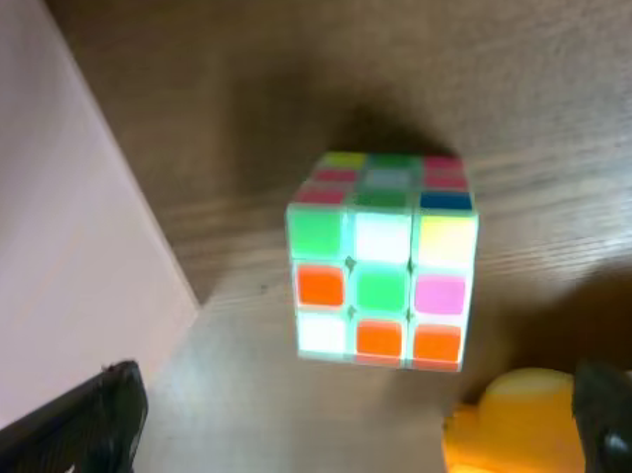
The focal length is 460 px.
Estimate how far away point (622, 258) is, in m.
0.186
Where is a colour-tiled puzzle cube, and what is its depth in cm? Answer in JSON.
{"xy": [381, 212], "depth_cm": 13.4}
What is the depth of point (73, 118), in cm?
18.2
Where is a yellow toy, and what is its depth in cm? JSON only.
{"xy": [511, 435], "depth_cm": 17.7}
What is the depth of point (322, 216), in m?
0.137
